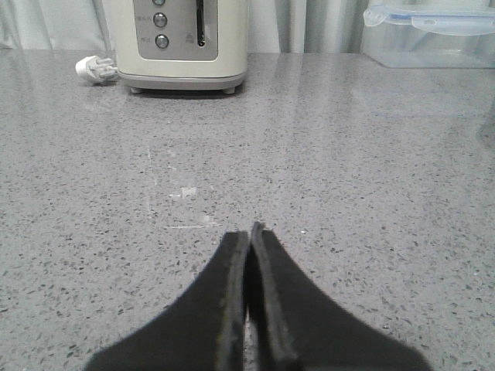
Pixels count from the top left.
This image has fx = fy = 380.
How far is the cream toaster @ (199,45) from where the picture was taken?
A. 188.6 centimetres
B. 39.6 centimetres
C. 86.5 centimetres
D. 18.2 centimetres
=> B
